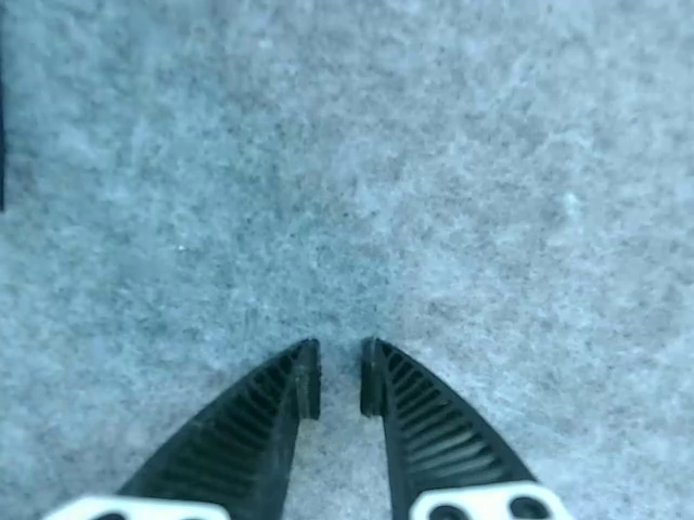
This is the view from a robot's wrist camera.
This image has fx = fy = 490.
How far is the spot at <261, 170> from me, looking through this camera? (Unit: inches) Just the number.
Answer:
4.5
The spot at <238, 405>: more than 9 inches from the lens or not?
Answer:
No.
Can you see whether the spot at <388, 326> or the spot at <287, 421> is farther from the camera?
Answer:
spot at <388, 326>
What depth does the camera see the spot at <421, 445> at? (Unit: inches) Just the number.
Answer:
3.5
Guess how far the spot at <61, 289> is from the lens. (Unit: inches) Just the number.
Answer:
4.3
